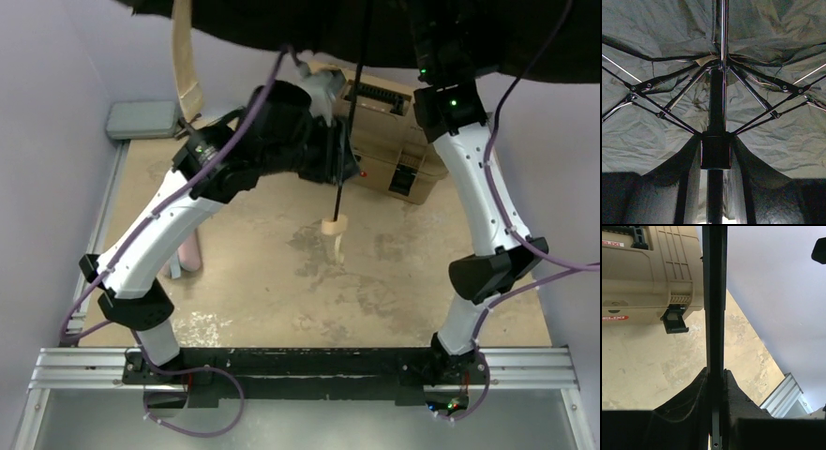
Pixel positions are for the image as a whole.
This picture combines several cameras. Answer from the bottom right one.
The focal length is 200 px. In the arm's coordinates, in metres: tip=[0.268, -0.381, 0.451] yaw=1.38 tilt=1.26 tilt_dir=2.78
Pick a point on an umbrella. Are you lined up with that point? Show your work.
Umbrella: pixel (714, 296)
Where the gripper would land if lowered straight down: (640, 405)
Error right in the image ≈ -0.032 m (measured in the arm's xy plane; from this camera angle, the point appears right of the landing spot)
Error up in the image ≈ 0.020 m
Image right, in the arm's axes = (cos(yaw), sin(yaw)) = (cos(1.38), sin(1.38)) = (0.190, 0.982)
Image up, in the arm's axes = (-sin(yaw), cos(yaw)) = (-0.982, 0.190)
Move = error right × image right + error up × image up = -0.032 × (0.190, 0.982) + 0.020 × (-0.982, 0.190) = (-0.026, -0.028) m
Goal = tip + move = (0.268, -0.381) + (-0.026, -0.028) = (0.242, -0.409) m
Length of the move = √((-0.026)² + (-0.028)²) = 0.038 m
Lined up (within 0.02 m)? 0.038 ≥ 0.02, so no
